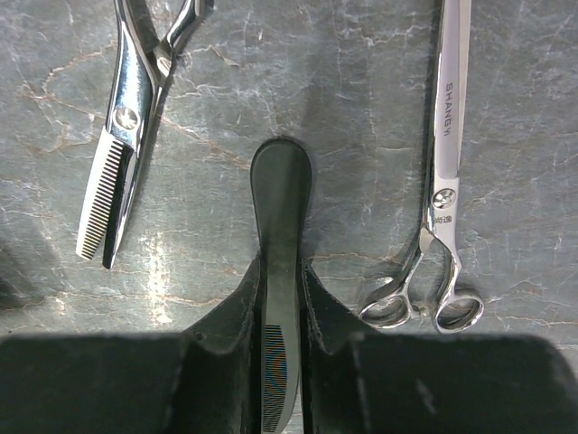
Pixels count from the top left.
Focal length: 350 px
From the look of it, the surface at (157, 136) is 4.6 inches from the camera.
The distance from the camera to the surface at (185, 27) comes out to 3.8 inches.
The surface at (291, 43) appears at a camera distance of 4.0 inches.
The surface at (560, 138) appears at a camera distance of 4.6 inches.
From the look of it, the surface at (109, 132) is 4.4 inches from the camera.
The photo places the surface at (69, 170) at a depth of 4.9 inches.
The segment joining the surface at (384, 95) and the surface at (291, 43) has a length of 1.3 inches.
